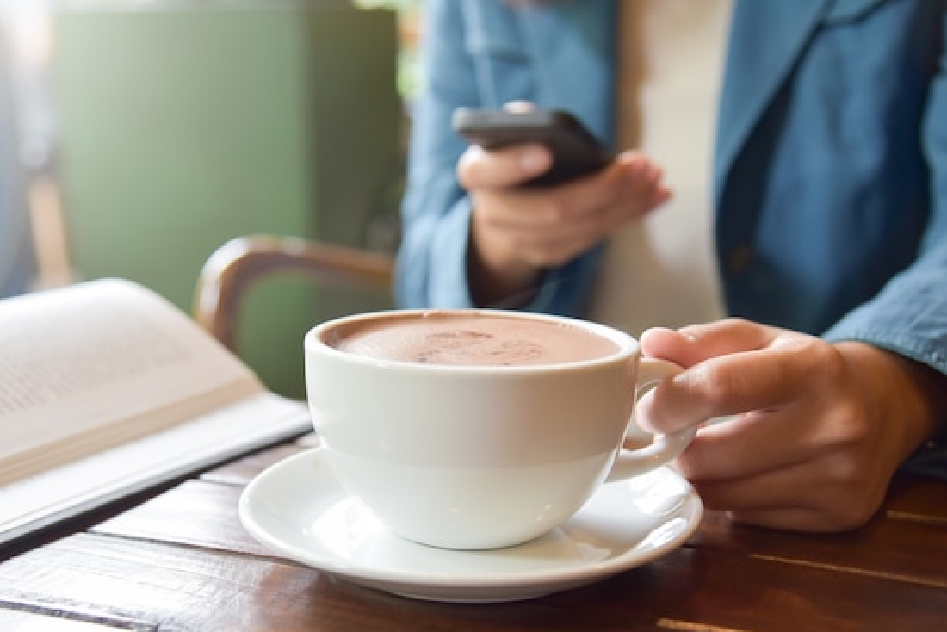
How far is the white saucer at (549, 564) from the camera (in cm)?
43.4
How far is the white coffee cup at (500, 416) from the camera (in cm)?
40.5
